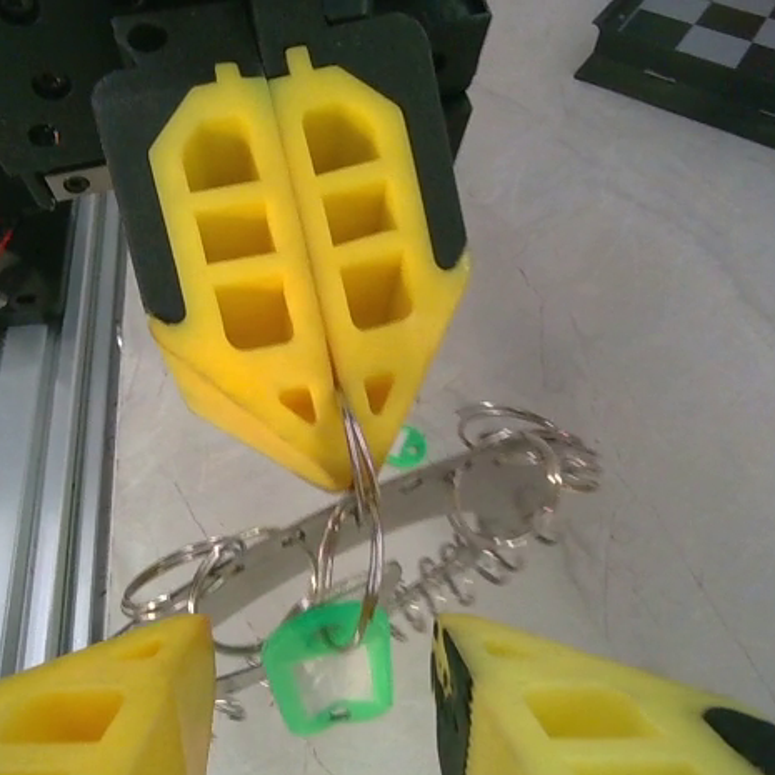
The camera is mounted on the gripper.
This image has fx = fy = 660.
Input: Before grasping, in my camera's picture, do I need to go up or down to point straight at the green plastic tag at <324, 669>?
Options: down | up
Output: down
